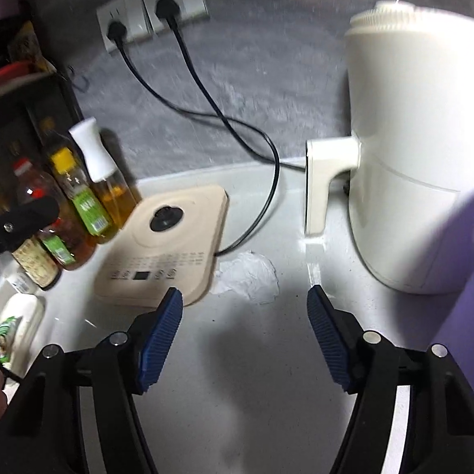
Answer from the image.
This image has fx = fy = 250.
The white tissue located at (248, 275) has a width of 5.1 cm.
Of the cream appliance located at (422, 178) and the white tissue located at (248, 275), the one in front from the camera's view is the cream appliance.
